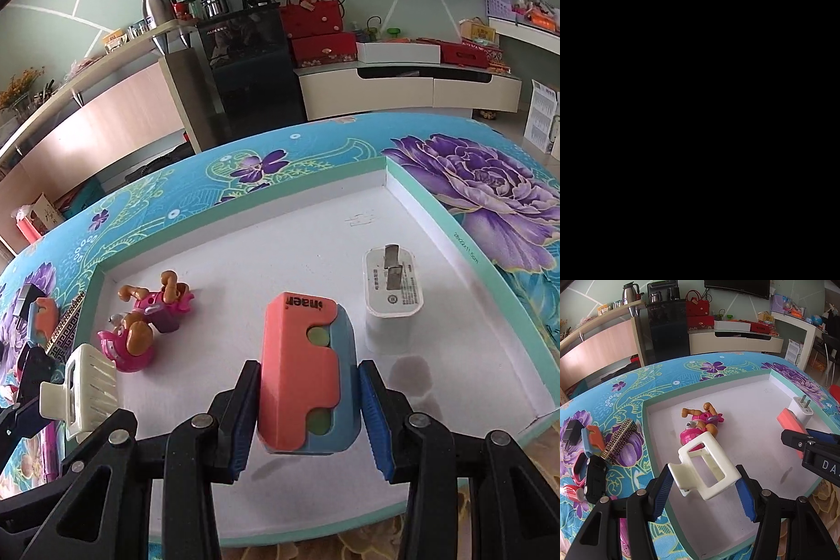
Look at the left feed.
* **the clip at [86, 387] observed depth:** 0.116 meters.
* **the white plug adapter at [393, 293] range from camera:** 0.119 meters.
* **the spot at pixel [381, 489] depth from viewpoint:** 0.101 meters.
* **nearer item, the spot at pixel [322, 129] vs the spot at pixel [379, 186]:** The spot at pixel [379, 186].
